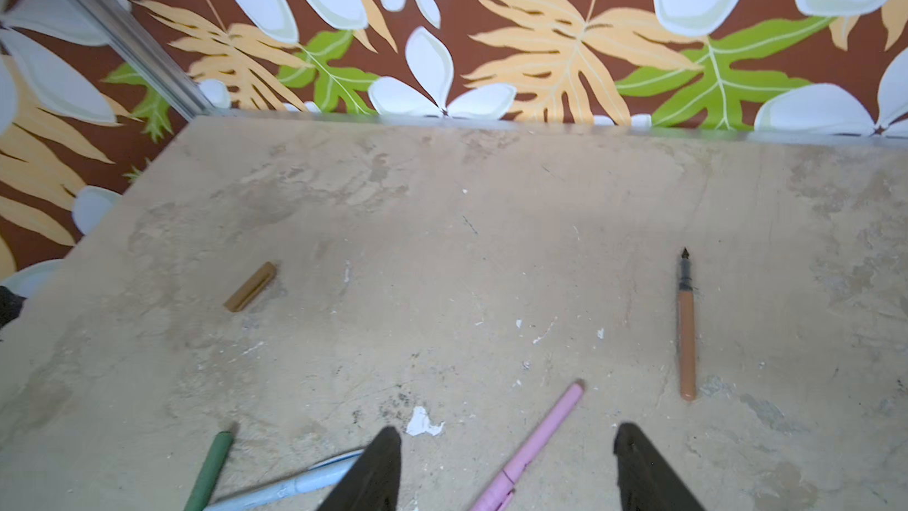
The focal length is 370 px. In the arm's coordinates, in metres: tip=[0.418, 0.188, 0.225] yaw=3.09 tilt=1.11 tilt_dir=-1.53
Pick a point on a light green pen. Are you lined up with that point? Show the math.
Light green pen: at (221, 445)
Going straight down, the gripper lands at: (557, 499)
Error right in the image ≈ -0.277 m
Error up in the image ≈ 0.041 m
Image right, in the arm's axes = (cos(yaw), sin(yaw)) = (cos(3.09), sin(3.09)) = (-0.999, 0.052)
Image up, in the arm's axes = (-sin(yaw), cos(yaw)) = (-0.052, -0.999)
Move = error right * image right + error up * image up = -0.277 * (-0.999, 0.052) + 0.041 * (-0.052, -0.999) = (0.275, -0.055) m
New position = tip + move = (0.418, 0.188) + (0.275, -0.055) = (0.693, 0.133) m
Distance to move = sqrt(0.275^2 + (-0.055)^2) = 0.280 m
Lined up (within 0.02 m)? 0.280 >= 0.02, so no
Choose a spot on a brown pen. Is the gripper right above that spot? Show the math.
Brown pen: at (685, 321)
Going straight down, the gripper lands at: (557, 499)
Error right in the image ≈ 0.115 m
Error up in the image ≈ 0.109 m
Image right, in the arm's axes = (cos(yaw), sin(yaw)) = (cos(3.09), sin(3.09)) = (-0.999, 0.052)
Image up, in the arm's axes = (-sin(yaw), cos(yaw)) = (-0.052, -0.999)
Move = error right * image right + error up * image up = 0.115 * (-0.999, 0.052) + 0.109 * (-0.052, -0.999) = (-0.121, -0.103) m
New position = tip + move = (0.418, 0.188) + (-0.121, -0.103) = (0.297, 0.085) m
Distance to move = sqrt((-0.121)^2 + (-0.103)^2) = 0.159 m
Lined up (within 0.02 m)? 0.159 >= 0.02, so no
